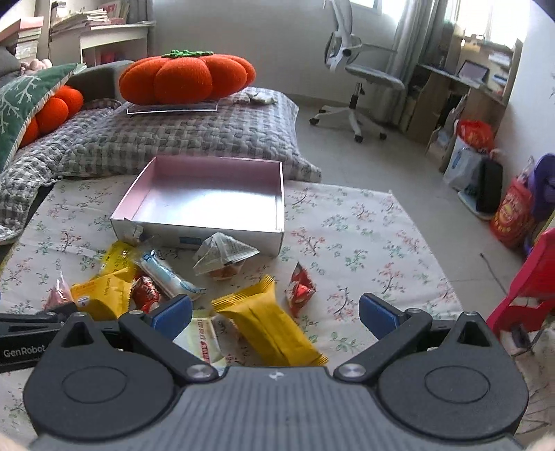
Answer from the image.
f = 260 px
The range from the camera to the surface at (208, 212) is 16.0 inches.
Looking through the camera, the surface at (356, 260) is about 14.7 inches away.
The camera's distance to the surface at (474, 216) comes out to 45.7 inches.
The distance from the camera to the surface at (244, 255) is 11.6 inches.
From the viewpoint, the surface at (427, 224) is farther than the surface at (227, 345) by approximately 31.2 inches.
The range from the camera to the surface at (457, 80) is 44.7 inches.
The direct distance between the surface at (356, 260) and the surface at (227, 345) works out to 8.8 inches.
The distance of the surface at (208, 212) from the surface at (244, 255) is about 5.7 inches.
